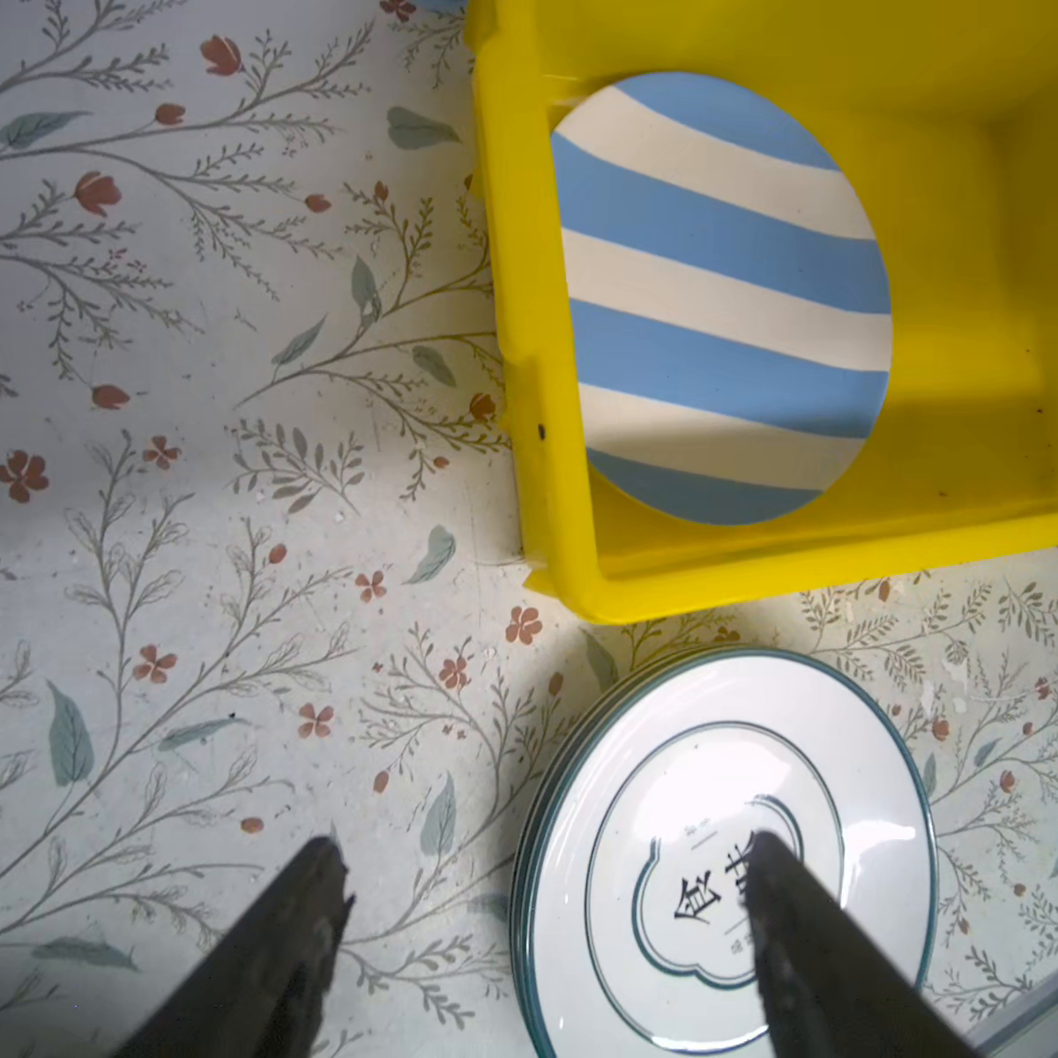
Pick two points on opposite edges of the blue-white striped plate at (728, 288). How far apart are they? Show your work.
Physical size: about 20.4 cm
Opposite edges: (705, 77), (754, 522)
Apparent size = sqrt((754 - 705)^2 + (522 - 77)^2) = 448 px
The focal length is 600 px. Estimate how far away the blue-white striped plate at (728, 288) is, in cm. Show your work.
Depth = focal length * physical size / apparent size = 600 * 20.4 / 448 = 27.3 cm
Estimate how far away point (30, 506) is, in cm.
21.7
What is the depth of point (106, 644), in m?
0.22
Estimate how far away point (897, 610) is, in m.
0.33
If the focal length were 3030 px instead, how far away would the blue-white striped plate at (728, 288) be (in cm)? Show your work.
Depth = focal length * physical size / apparent size = 3030 * 20.4 / 448 = 138.0 cm
